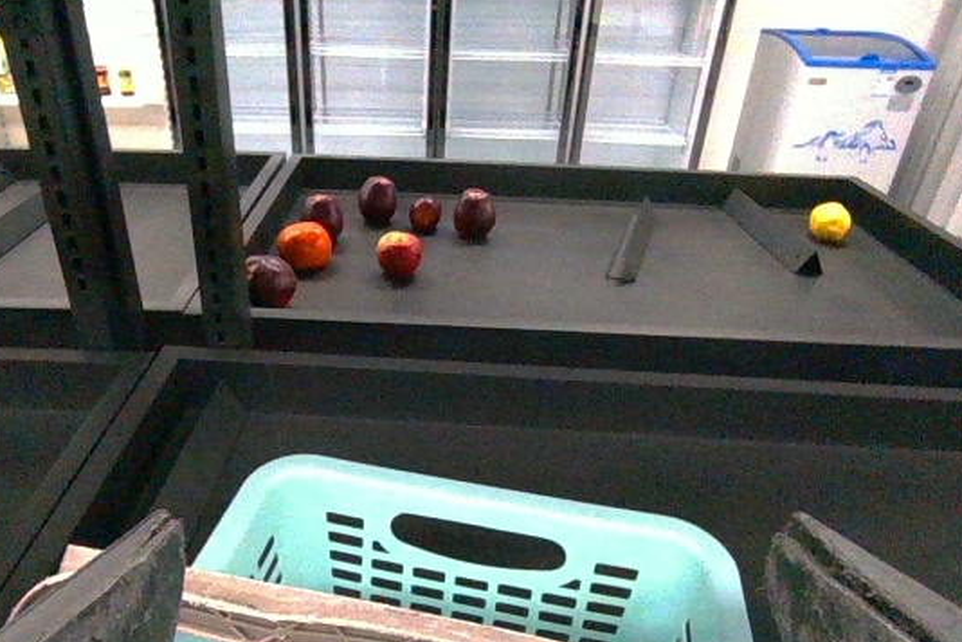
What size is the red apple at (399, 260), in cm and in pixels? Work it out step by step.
Real size ≈ 8.1 cm
Endpoints: (399, 231), (399, 280)
Apparent size = 280 - 231 = 49 px
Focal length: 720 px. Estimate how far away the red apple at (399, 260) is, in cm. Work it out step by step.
Depth = focal length · real size / apparent size = 720 · 8.1 / 49 = 119.0 cm
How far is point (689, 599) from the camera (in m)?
0.40
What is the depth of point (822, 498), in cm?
73.0
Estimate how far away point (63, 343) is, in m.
0.91
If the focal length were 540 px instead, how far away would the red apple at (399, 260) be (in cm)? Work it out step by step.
Depth = focal length · real size / apparent size = 540 · 8.1 / 49 = 89.3 cm
